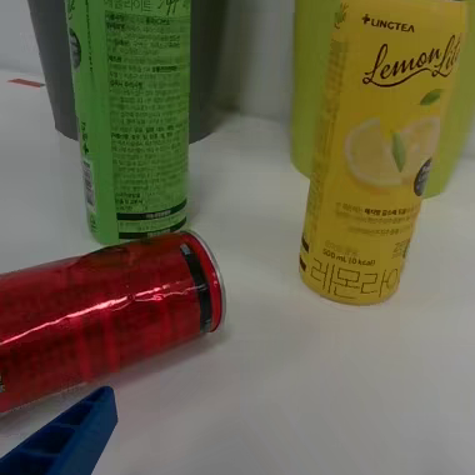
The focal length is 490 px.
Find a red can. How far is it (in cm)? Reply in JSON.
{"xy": [56, 325], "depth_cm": 17.9}
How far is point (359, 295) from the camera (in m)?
0.281
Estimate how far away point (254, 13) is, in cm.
53.2
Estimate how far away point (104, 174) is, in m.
0.277
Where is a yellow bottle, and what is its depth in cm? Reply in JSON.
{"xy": [396, 43], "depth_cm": 21.1}
